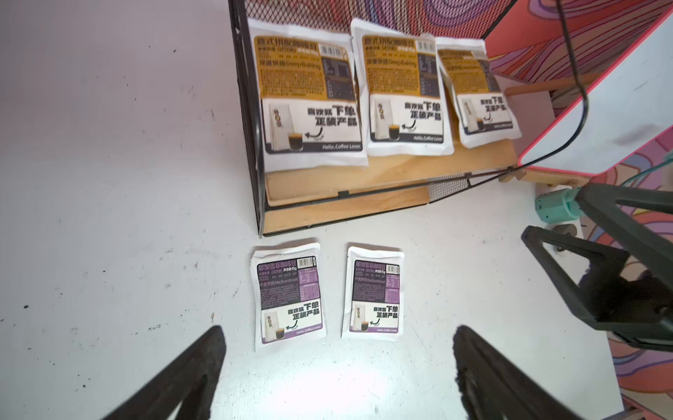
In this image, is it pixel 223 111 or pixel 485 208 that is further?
pixel 485 208

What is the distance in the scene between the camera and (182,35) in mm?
351

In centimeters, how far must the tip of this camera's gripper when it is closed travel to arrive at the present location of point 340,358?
27.6

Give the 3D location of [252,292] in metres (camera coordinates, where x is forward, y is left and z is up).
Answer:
(0.311, 0.112, -0.105)

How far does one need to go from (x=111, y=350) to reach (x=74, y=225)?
0.452 feet

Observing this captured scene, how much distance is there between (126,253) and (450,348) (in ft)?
1.562

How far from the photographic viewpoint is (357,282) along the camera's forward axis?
351 mm

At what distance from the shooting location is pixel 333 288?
0.345 meters

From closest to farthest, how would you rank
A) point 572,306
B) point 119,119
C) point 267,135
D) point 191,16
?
1. point 267,135
2. point 572,306
3. point 119,119
4. point 191,16

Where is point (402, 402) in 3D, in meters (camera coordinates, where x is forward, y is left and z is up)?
(0.342, -0.096, -0.267)

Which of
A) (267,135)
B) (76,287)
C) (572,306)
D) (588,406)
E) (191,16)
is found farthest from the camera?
(588,406)

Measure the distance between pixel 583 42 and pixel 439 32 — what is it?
0.342 metres

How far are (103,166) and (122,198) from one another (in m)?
0.044

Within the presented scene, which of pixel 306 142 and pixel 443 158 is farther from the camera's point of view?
pixel 443 158

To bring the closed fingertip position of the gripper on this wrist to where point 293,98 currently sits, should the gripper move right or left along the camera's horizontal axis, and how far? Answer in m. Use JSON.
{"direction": "left", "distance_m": 0.034}

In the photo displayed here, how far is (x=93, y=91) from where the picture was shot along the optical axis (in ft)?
0.985

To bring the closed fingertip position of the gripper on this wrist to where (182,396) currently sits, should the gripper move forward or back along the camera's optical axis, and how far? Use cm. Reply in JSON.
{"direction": "back", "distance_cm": 2.5}

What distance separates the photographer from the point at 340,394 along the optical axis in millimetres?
319

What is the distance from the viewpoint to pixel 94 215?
27.5 centimetres

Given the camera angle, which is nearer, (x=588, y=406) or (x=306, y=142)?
(x=306, y=142)

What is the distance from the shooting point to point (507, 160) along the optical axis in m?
0.272

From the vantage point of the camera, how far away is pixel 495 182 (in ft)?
1.631

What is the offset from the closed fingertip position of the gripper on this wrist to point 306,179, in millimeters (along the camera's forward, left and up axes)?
(92, 24, 71)

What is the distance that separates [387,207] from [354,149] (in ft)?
0.675

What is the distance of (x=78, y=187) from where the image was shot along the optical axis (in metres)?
0.276

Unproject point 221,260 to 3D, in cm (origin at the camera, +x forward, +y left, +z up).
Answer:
(30.7, 15.1, -6.6)

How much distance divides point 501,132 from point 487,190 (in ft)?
0.861
